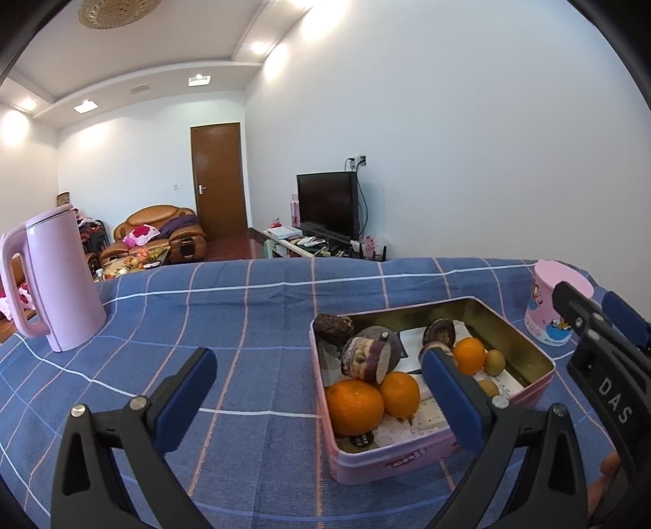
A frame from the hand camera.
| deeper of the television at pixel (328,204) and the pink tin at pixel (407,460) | The television |
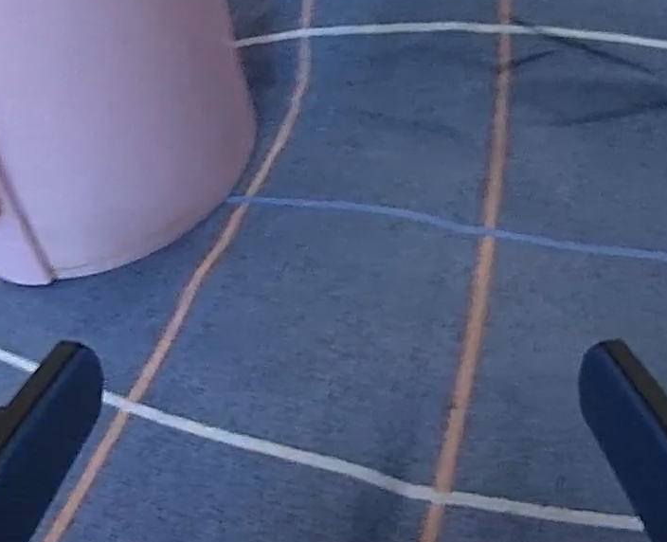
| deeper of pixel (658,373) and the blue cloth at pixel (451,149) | The blue cloth at pixel (451,149) |
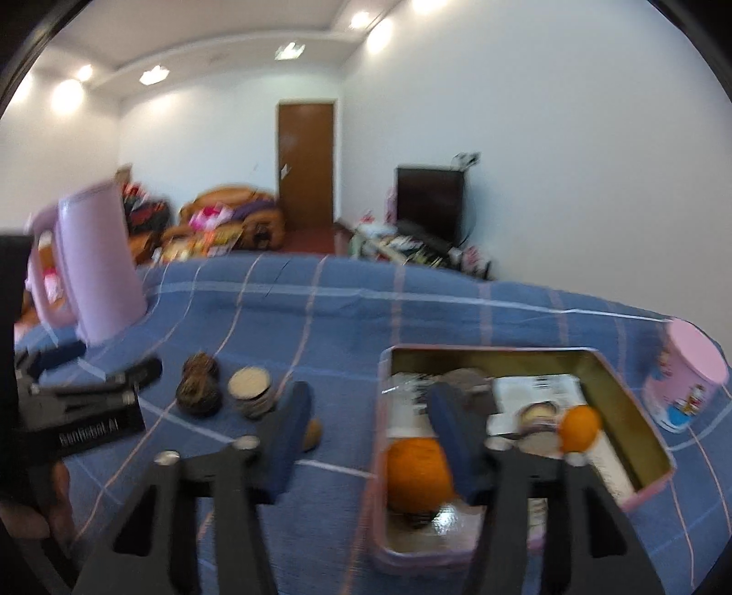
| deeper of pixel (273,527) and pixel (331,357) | Pixel (331,357) |
